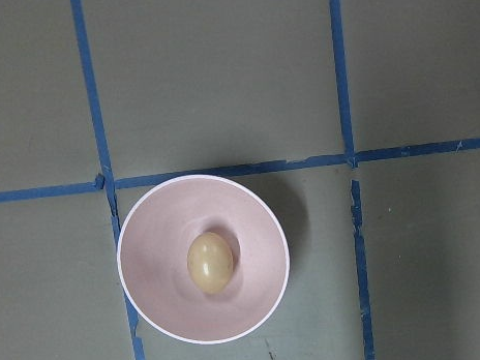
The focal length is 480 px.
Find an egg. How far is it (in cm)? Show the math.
Position in the image: (209, 255)
Edges: (210, 232), (210, 294)
Size in the image = 294 - 232 = 62 px
Real size ≈ 5.9 cm
Distance from the camera = focal length × real size / size in the image = 480 × 5.9 / 62 = 45.7 cm
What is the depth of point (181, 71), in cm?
45.5
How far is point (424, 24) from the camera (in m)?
0.44
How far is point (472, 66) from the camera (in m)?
0.45
